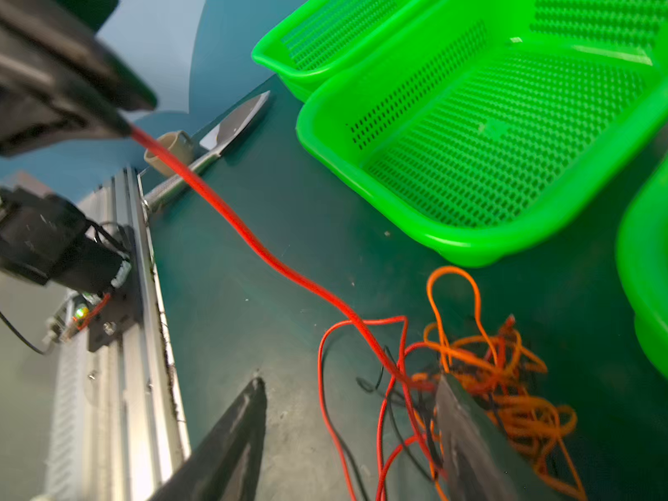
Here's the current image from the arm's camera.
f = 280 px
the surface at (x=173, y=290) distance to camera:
38 cm.
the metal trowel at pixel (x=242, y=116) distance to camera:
55 cm.
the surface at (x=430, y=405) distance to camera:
21 cm.
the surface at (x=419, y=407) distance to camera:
22 cm.
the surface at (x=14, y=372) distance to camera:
41 cm.
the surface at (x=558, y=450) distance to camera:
18 cm.
